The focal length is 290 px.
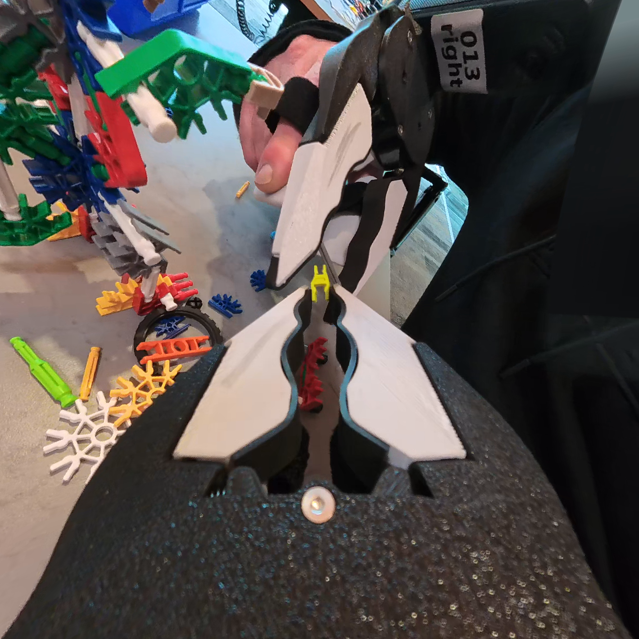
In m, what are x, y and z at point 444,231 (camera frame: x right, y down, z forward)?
(1.233, -0.864, 2.833)

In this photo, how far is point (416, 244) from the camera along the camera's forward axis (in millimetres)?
2289

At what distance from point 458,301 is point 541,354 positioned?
78mm

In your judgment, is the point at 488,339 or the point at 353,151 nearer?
the point at 353,151

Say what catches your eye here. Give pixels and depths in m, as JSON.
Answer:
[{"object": "small yellow clip connector", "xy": [319, 282], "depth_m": 0.142}, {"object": "large multicoloured rod-and-connector model", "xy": [90, 123], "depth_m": 0.088}]

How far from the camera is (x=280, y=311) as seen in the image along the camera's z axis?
11.2 cm

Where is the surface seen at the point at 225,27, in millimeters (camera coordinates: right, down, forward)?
(-130, -404, 403)

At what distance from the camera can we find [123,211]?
0.354ft

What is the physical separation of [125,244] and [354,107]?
4.55 inches

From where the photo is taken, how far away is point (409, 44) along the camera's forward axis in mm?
150

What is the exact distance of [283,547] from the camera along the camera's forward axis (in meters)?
0.046

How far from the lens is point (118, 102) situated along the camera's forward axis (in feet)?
0.266

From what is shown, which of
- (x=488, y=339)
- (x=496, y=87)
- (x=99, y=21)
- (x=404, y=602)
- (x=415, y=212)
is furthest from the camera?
(x=415, y=212)

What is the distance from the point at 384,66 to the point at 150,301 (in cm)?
16.6

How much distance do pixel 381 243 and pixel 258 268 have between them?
104 mm

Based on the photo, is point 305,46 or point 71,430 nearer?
point 71,430

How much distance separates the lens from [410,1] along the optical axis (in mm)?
160

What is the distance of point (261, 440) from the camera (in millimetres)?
66
